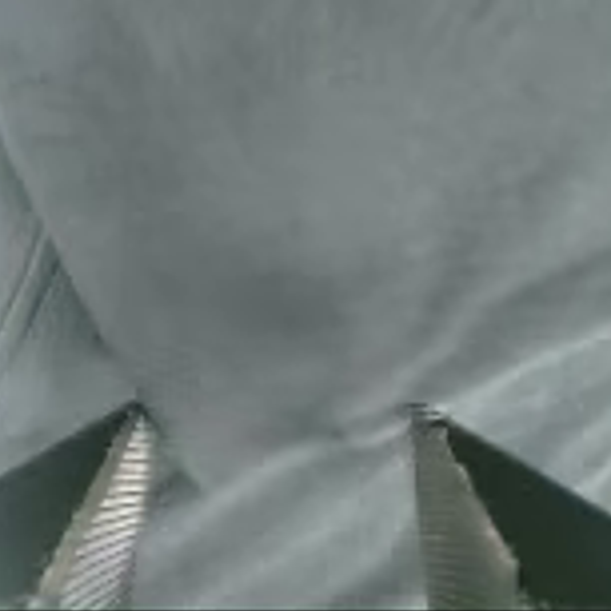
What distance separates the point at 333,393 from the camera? 23.0 centimetres
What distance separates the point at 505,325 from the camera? 24.5 centimetres
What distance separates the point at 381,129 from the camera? 19.3 centimetres
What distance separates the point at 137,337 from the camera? 19.4 centimetres
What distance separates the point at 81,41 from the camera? 15.5 centimetres
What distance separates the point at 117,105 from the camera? 16.4 centimetres
